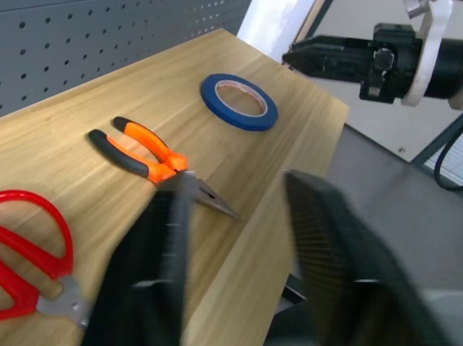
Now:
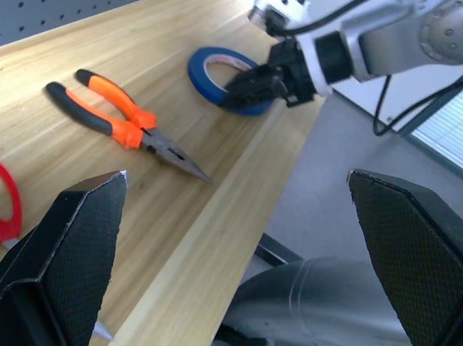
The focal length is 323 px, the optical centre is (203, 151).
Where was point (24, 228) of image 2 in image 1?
[76, 265]
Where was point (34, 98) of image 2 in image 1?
[77, 144]
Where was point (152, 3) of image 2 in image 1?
[175, 53]
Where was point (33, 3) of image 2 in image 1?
[76, 60]
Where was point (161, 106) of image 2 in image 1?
[190, 148]
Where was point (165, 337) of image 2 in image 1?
out of view
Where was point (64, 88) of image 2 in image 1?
[105, 135]
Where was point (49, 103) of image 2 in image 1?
[91, 148]
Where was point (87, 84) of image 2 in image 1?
[123, 130]
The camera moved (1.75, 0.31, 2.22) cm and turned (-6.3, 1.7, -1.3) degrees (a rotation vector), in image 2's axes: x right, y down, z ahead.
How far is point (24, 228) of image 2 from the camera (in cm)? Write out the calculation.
In image 1: (76, 265)
Lens distortion: small
With the camera's turn undone = (76, 265) rotated by (6.3, -1.7, 1.3) degrees = (67, 225)
Parallax in x = 67 - 24 = 43 px
Pixels from centre = 67 - 203 = -136 px
Depth = (focal length * move right - pixels from centre * move ahead) / parallax = (323 * 1.75 - (-136) * 2.22) / 43 = (565.25 - (-301.92)) / 43 = 867.17 / 43 = 20.2 cm
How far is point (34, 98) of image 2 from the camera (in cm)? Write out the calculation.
In image 1: (77, 144)
Lens distortion: small
With the camera's turn undone = (77, 144) rotated by (6.3, -1.7, 1.3) degrees = (65, 105)
Parallax in x = 65 - 34 = 31 px
Pixels from centre = 65 - 203 = -138 px
Depth = (focal length * move right - pixels from centre * move ahead) / parallax = (323 * 1.75 - (-138) * 2.22) / 31 = (565.25 - (-306.36)) / 31 = 871.61 / 31 = 28.1 cm
